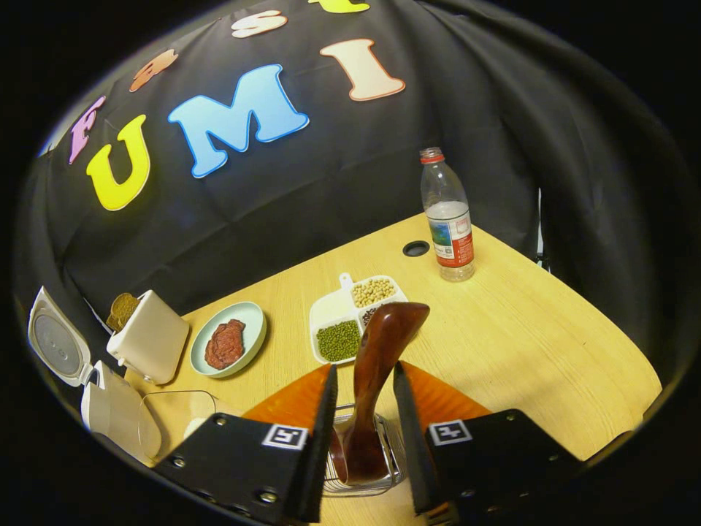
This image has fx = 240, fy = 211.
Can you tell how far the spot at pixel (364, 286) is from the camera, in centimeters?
40.1 centimeters
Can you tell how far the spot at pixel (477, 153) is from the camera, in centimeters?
48.4 centimeters
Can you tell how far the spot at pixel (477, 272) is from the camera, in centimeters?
33.3 centimeters
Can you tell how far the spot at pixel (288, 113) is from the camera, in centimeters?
46.1 centimeters
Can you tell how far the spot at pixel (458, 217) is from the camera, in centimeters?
26.7 centimeters
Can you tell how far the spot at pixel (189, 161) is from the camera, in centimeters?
46.9 centimeters
